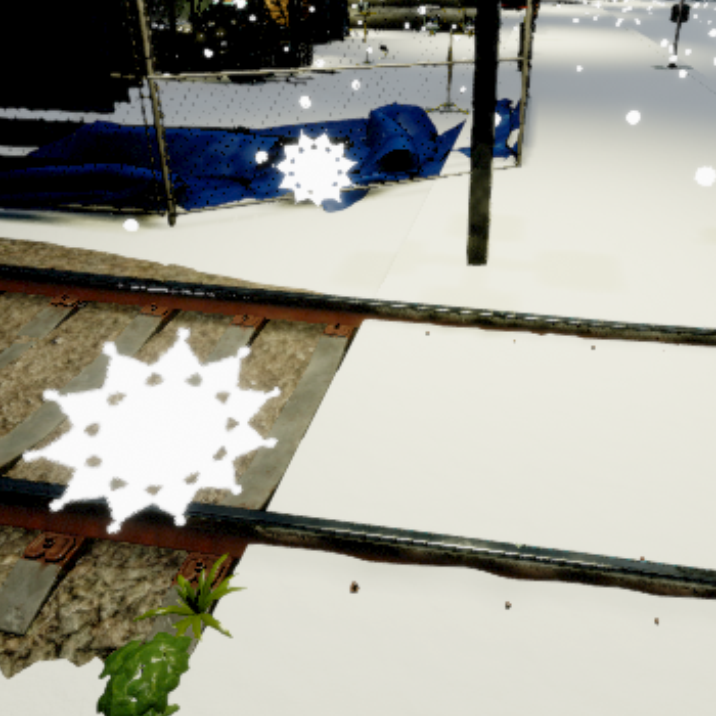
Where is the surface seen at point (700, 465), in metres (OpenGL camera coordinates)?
(1.84, -0.56, -3.45)

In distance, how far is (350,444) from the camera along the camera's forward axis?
3745mm

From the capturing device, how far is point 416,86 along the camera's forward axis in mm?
14366

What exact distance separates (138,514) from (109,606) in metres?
0.38

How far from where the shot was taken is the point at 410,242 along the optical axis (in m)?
6.13

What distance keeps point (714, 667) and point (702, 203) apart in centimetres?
575

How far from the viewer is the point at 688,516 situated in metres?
3.17

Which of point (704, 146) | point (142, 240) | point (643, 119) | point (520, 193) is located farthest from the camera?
point (643, 119)

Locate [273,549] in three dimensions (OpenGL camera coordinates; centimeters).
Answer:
(-35, -82, -319)

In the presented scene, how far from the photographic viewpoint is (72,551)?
10.9ft

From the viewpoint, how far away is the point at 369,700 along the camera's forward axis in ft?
8.53

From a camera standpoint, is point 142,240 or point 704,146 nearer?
point 142,240

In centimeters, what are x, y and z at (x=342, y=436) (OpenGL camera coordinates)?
(-6, -40, -382)

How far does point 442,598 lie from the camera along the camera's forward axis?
291 cm

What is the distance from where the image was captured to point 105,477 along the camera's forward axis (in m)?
0.57

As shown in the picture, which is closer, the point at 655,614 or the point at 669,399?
the point at 655,614

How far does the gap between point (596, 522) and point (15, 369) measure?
3796mm

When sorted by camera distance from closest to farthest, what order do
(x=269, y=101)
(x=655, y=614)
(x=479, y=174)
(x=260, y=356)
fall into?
(x=655, y=614) < (x=260, y=356) < (x=479, y=174) < (x=269, y=101)

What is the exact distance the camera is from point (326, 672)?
2.71 m

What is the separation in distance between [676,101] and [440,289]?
391 inches

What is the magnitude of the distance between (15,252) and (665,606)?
611cm

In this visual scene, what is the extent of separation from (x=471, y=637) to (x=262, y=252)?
4439 mm
